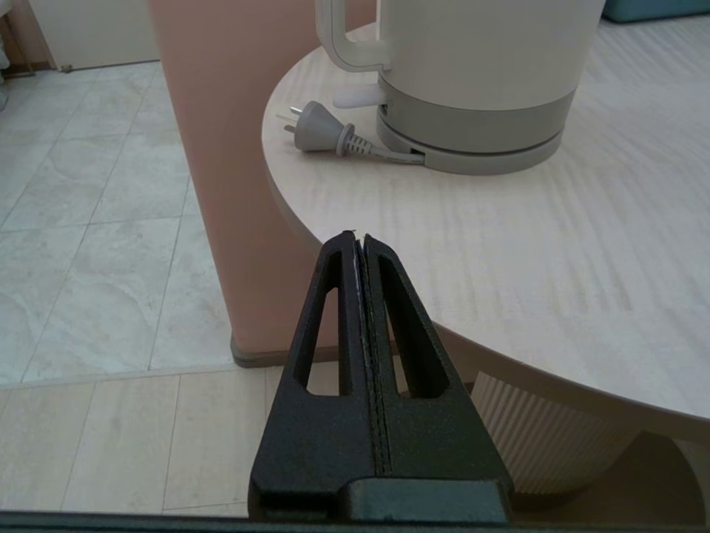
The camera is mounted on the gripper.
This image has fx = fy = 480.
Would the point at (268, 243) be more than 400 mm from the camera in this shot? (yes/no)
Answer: yes
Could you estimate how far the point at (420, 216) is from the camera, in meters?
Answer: Looks like 0.315 m.
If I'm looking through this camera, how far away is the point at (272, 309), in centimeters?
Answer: 99.7 cm, roughly.
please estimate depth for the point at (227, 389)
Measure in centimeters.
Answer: I'd estimate 105.2 cm.
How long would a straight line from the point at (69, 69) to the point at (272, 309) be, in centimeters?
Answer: Estimated: 211.1 cm.
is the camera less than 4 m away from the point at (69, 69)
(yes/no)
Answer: yes
